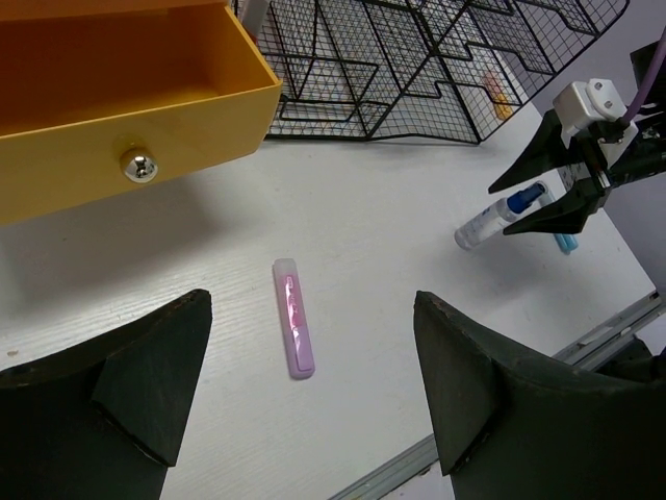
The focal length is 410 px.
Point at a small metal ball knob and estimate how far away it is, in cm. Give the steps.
Pixel: (137, 164)
Edges: (126, 174), (151, 157)
Size in pixels = √((151 - 126)² + (174 - 157)²) = 30 px
Real size ≈ 1.9 cm
Distance = focal length × real size / size in pixels = 410 × 1.9 / 30 = 26.0 cm
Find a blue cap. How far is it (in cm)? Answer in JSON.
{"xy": [518, 202], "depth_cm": 45.9}
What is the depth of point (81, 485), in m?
0.076
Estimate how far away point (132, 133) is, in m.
0.248
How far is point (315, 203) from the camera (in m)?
0.479
